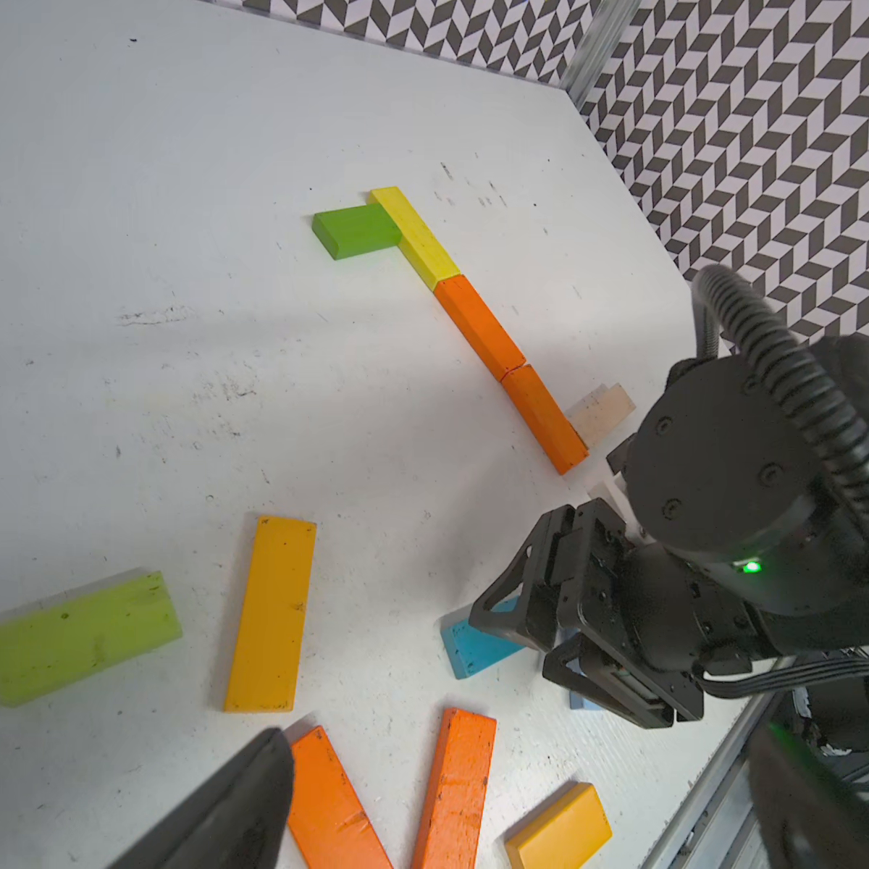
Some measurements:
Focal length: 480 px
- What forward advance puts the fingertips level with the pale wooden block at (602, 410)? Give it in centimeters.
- Approximately 35.9 centimeters.
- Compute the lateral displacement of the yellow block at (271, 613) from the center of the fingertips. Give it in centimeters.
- Just about 11.2 centimeters left.
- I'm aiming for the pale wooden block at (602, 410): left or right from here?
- The pale wooden block at (602, 410)? right.
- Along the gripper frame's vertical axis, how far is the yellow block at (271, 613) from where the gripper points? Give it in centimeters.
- The TCP, moving up or down in the end effector's frame to center on the yellow block at (271, 613), needs to go 8.7 centimeters down.
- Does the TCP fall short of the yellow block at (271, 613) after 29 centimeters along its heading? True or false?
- False
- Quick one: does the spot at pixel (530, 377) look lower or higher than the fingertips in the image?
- The spot at pixel (530, 377) is higher in the image.
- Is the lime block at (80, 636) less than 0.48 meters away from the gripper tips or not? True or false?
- True
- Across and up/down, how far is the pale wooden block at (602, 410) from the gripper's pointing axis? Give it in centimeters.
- The gripper should go 10.1 centimeters right and 7.7 centimeters down.
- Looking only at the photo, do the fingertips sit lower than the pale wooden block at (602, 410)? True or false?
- True.
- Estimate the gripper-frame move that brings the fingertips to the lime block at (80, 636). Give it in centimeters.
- The TCP reaches the lime block at (80, 636) after a tool-frame translation of 17.5 centimeters left, 6.6 centimeters down and 8.9 centimeters forward.
